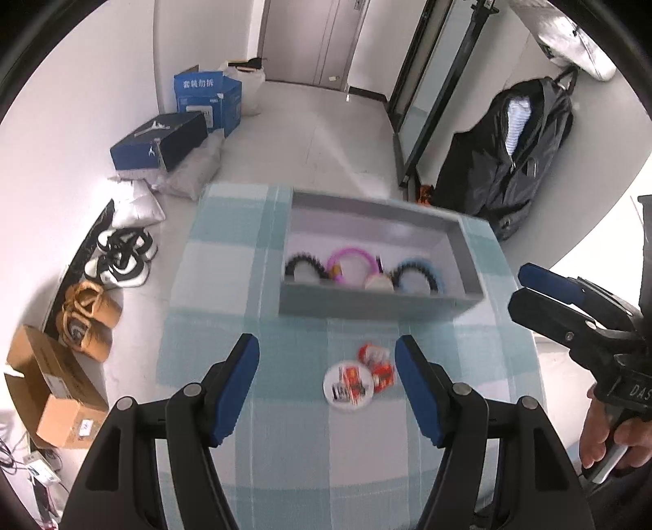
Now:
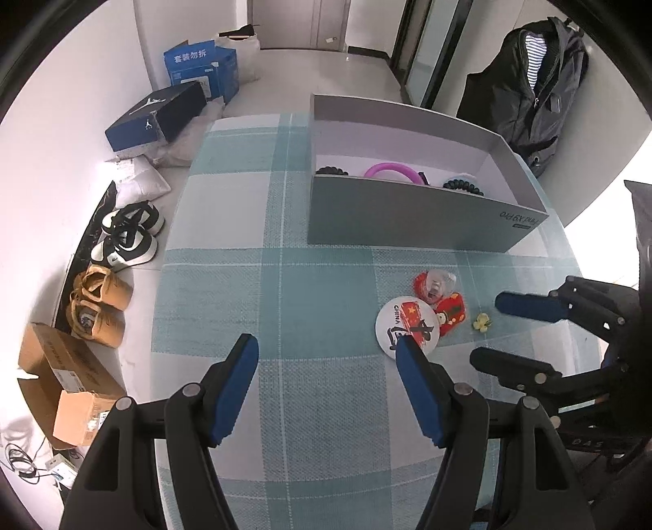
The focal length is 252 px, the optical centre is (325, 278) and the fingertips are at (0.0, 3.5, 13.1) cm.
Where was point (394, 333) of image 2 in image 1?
[337, 389]
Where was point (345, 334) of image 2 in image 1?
[301, 385]
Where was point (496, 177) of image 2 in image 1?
[448, 257]
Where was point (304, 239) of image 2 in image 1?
[276, 312]
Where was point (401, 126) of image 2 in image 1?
[367, 215]
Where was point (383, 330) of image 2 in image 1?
[329, 385]
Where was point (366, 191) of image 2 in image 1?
[322, 292]
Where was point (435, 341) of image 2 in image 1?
[370, 397]
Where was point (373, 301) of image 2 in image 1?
[324, 363]
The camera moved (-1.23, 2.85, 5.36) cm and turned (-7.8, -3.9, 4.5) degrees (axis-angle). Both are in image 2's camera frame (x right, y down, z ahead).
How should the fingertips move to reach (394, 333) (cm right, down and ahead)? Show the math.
In image 1: (337, 389)
Lens distortion: small
Without the rotation = (337, 389) rotated by (7.8, 3.9, -4.5) degrees = (360, 349)
Disparity in x = 360 − 394 = -34 px
Pixels from centre = 360 − 325 = 35 px
Depth = (focal length × move right − pixels from centre × move ahead) / disparity = (252 × (-1.23) − 35 × 5.36) / (-34) = (-309.96 − 187.6) / (-34) = -497.56 / (-34) = 14.6 cm
Right of the camera ≈ 4.2 cm
Down from the camera ≈ 3.4 cm
Offset = (right, down, depth) − fingertips = (4.2, 3.4, 14.6) − (0.0, 3.5, 13.1) = (4.2, -0.1, 1.5) cm
Between the fingers? maybe
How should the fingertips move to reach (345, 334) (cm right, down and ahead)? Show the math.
In image 1: (301, 385)
Lens distortion: too large to triangulate
Depth by eye ≈ 14.6 cm
Right of the camera = (x − centre x) × depth / focal length = (345 − 325) × 14.6 / 252 = 1.2 cm
Down from the camera = (y − centre y) × depth / focal length = (334 − 278) × 14.6 / 252 = 3.2 cm
Offset = (right, down, depth) − fingertips = (1.2, 3.2, 14.6) − (0.0, 3.5, 13.1) = (1.2, -0.3, 1.5) cm
Between the fingers? no
